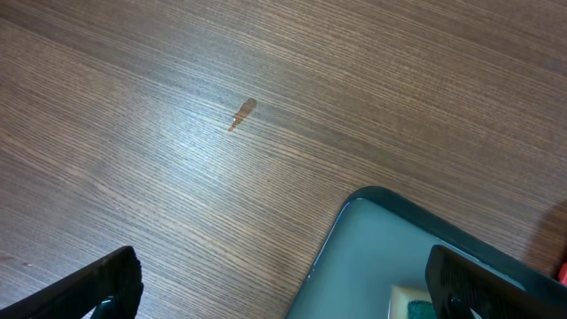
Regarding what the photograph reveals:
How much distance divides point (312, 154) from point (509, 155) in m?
0.17

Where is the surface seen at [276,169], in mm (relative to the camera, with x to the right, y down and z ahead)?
(-6, 8, 249)

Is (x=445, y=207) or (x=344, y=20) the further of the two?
(x=344, y=20)

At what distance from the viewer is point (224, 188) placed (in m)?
0.25

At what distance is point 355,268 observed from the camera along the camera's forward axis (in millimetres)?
235

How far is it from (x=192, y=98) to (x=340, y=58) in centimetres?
13.9

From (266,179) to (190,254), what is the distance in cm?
8.9

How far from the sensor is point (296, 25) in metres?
0.27

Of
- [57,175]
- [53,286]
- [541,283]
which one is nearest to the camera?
[53,286]

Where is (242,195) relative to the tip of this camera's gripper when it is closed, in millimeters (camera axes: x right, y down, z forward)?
(-35, -4, 151)

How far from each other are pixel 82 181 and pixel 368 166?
0.818ft

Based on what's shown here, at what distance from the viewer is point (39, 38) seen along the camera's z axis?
0.27 m

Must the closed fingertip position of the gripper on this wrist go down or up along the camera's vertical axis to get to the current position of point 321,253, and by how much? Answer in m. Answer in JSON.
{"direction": "down", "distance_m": 0.044}

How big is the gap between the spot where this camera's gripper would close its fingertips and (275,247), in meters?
0.15

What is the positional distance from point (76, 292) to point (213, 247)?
178 millimetres

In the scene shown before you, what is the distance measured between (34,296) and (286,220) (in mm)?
190

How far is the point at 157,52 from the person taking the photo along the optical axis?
264 millimetres

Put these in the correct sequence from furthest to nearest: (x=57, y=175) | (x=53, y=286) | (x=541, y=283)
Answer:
(x=57, y=175)
(x=541, y=283)
(x=53, y=286)

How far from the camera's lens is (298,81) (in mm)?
260

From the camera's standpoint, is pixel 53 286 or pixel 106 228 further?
pixel 106 228

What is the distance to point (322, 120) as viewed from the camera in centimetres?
25.5

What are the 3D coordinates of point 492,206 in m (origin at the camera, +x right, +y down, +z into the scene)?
(0.179, 0.039, 0.245)

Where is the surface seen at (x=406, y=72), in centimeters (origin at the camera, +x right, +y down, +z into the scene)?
(11.2, -8.0, 26.1)

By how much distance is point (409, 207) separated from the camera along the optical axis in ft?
0.80

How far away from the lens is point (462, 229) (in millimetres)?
242

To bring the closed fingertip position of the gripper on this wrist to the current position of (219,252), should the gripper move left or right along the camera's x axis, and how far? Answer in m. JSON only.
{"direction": "left", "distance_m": 0.053}
